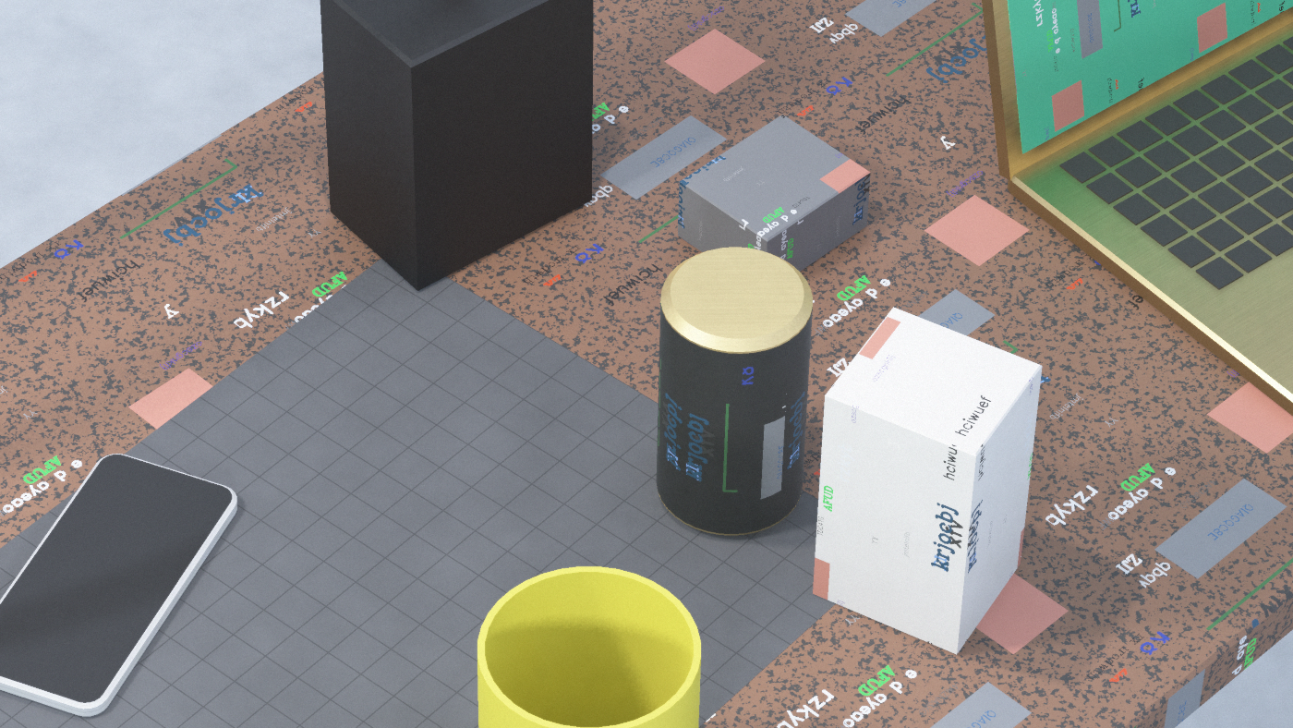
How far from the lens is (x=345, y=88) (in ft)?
6.58

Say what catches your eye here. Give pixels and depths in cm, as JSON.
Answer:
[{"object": "box", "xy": [924, 479], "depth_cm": 182.0}]

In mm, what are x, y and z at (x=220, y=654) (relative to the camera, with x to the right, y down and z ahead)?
(-185, 126, 1875)

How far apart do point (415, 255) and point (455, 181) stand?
0.04 meters

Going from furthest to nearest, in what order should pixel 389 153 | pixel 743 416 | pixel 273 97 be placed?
pixel 273 97
pixel 389 153
pixel 743 416

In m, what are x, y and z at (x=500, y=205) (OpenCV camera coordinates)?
(-0.069, -0.075, 2.043)

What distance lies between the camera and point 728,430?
6.166 feet

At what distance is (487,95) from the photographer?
1.99m

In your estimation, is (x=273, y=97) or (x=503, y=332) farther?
(x=273, y=97)

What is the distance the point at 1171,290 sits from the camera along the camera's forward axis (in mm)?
2033

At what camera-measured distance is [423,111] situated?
1.97 m

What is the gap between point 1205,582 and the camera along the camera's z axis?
191.5 cm

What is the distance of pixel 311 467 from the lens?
1.96 metres

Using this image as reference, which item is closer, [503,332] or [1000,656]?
[1000,656]

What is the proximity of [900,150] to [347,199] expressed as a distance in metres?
0.28

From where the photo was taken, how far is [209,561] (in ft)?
6.28

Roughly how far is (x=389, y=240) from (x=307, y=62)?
3.532 ft

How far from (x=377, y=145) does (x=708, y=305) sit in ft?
0.73
